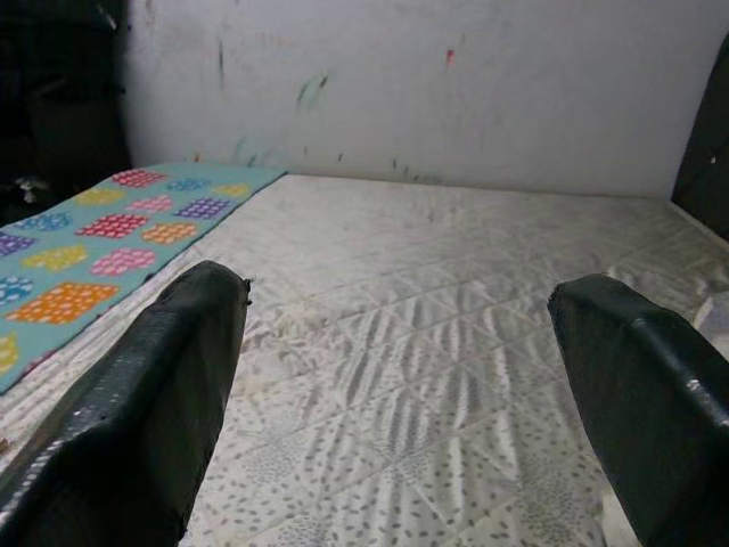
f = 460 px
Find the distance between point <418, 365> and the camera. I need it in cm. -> 67.5 cm from the camera.
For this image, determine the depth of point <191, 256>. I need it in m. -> 0.994 m or so.
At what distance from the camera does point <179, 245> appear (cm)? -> Maybe 103.8 cm.
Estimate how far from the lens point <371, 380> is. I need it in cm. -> Estimated at 64.2 cm.
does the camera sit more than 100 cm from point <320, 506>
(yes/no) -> no
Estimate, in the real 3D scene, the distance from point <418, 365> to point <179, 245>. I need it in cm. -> About 64.0 cm apart.
